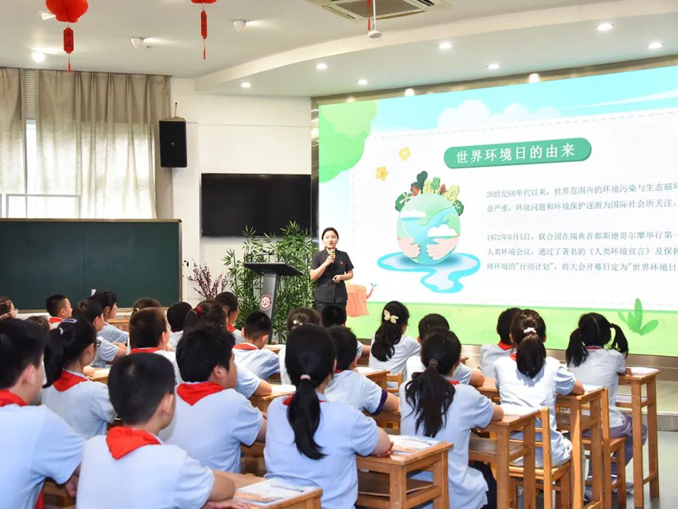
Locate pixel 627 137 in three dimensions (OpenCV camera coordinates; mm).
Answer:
(2611, -1060, 7240)

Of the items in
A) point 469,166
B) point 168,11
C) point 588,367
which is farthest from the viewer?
point 469,166

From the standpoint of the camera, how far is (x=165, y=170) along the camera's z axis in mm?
8865

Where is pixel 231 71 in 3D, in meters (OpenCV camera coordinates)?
(-1.13, -1.93, 8.38)

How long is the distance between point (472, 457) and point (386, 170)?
18.7 feet

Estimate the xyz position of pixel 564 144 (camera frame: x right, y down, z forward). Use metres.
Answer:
(2.13, -1.04, 7.56)

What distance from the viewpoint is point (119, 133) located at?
28.6 ft

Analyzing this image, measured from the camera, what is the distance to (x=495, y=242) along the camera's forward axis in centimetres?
794

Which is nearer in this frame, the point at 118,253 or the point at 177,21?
the point at 177,21

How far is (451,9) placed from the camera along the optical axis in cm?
644

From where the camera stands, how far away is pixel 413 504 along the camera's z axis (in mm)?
2541

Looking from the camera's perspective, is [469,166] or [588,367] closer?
[588,367]

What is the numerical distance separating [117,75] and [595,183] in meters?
5.14

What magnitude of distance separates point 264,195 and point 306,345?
6.74m

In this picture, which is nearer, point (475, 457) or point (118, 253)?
point (475, 457)

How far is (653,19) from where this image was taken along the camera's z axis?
6.18 metres

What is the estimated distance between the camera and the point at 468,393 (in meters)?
2.87

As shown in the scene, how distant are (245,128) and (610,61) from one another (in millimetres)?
3953

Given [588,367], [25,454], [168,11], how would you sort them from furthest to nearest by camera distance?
1. [168,11]
2. [588,367]
3. [25,454]

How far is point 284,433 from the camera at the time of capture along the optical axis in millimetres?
2383

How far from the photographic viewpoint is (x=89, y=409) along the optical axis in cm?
278

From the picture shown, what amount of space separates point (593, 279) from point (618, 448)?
362 cm

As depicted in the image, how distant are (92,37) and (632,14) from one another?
15.4 ft
